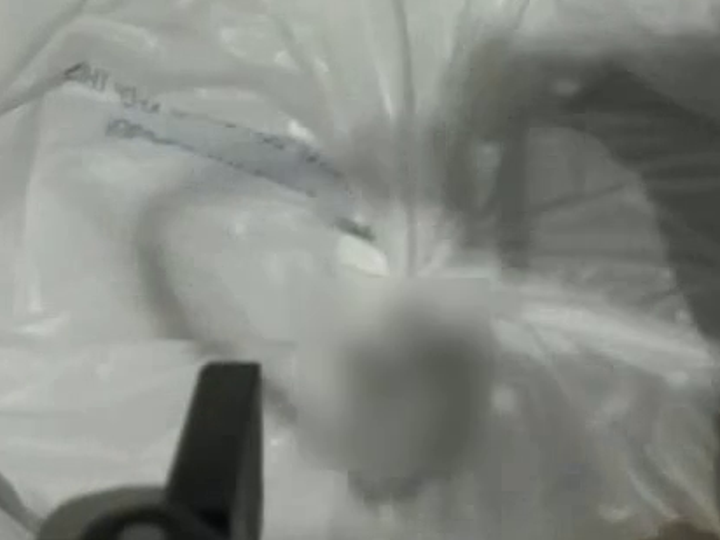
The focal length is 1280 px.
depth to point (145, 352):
28.6cm
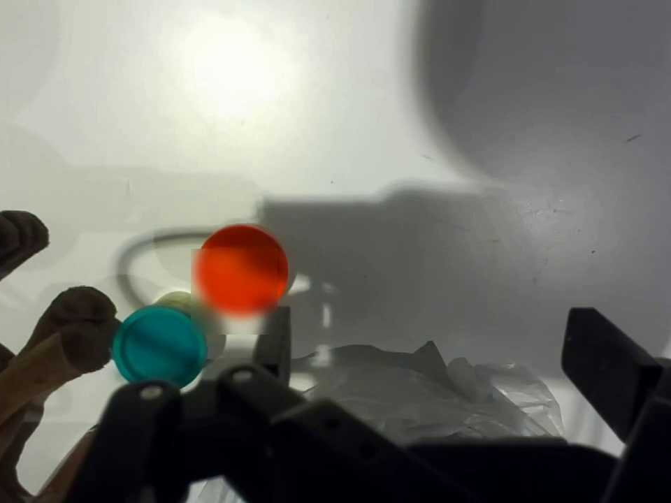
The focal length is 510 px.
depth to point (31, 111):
30.5cm
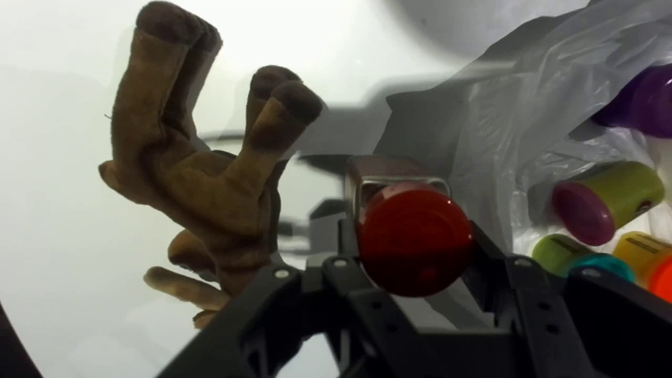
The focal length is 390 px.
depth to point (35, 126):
27.1cm
